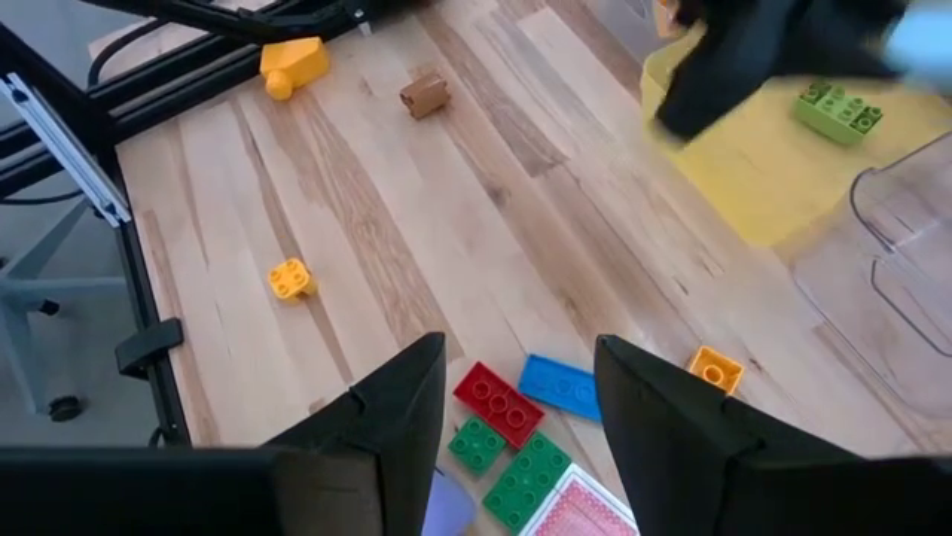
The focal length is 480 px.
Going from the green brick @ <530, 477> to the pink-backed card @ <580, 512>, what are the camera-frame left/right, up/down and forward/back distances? right: 3.3 centimetres, down: 1.9 centimetres, back: 1.2 centimetres
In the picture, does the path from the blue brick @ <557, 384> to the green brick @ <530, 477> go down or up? down
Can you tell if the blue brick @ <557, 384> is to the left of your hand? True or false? false
